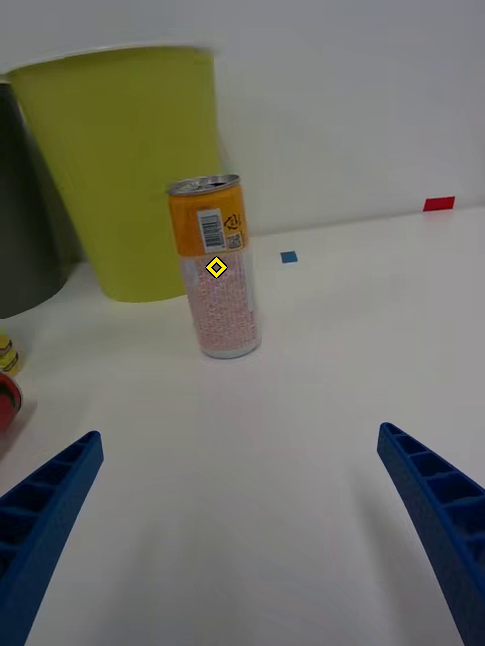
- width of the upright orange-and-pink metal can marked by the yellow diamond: 5.1 cm
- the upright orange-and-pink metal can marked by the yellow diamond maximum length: 13.9 cm
